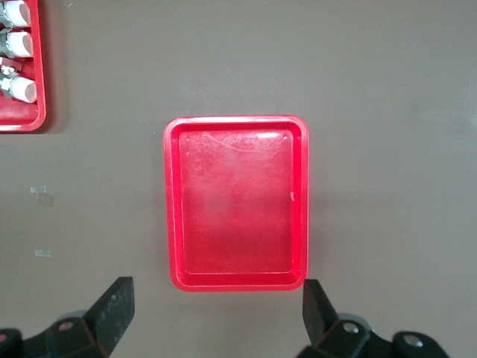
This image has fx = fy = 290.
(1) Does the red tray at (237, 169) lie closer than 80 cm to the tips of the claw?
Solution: yes
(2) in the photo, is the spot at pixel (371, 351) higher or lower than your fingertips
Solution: lower
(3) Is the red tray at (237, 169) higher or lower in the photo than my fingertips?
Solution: higher
